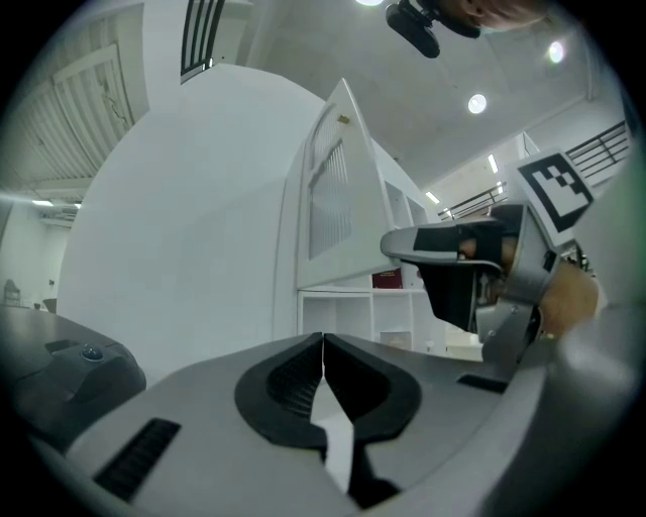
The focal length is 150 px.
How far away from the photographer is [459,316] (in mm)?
118

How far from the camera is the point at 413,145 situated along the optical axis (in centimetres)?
423.3

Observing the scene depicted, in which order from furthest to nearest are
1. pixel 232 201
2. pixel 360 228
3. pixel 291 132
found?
pixel 291 132
pixel 232 201
pixel 360 228

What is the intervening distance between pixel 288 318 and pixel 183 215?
617mm

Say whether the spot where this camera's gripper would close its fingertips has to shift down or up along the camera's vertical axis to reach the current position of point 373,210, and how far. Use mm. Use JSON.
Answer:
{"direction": "up", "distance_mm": 112}

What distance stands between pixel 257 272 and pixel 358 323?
0.467 m

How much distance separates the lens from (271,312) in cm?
60.0

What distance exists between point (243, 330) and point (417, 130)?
259.49 inches

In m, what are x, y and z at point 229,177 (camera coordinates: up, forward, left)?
(0.407, 0.647, 0.465)

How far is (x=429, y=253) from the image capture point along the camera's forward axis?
109 mm

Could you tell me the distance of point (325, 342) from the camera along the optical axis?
10.1cm

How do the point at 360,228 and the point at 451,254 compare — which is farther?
the point at 360,228

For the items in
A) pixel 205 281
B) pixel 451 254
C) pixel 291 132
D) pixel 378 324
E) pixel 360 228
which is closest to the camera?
pixel 451 254

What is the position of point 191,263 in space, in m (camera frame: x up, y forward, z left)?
(-0.021, 0.490, 0.512)

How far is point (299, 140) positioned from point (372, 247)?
1177 mm

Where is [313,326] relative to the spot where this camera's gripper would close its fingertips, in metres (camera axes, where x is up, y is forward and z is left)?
(-0.256, 0.538, 0.046)

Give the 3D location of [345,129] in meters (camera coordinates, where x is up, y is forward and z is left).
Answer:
(0.248, 0.242, -0.046)

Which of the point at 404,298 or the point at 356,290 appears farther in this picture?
the point at 404,298

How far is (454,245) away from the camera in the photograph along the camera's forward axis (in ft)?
0.307

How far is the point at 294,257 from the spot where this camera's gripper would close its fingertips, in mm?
351

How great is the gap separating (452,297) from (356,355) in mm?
124

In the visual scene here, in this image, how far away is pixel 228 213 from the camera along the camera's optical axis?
61.0 centimetres

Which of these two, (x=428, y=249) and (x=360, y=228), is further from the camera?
(x=360, y=228)

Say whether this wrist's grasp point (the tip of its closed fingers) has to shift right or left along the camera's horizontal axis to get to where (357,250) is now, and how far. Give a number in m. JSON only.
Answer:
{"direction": "right", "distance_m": 0.039}

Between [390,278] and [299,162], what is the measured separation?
752mm

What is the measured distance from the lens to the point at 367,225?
18.7 centimetres

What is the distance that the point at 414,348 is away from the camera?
3.090 ft
